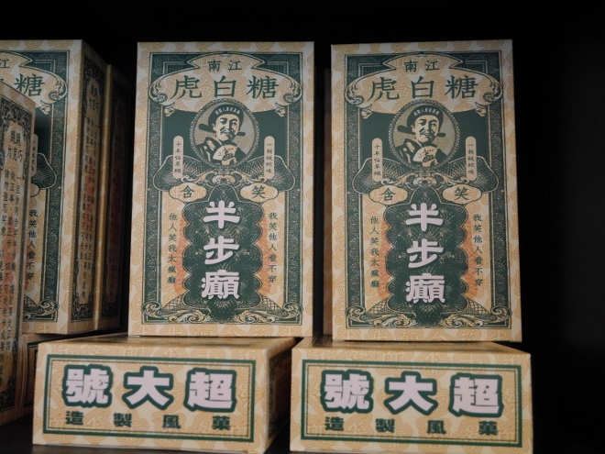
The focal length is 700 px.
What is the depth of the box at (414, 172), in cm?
52.2
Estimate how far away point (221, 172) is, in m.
0.502
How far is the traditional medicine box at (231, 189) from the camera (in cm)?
52.9
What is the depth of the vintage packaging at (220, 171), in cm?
52.9
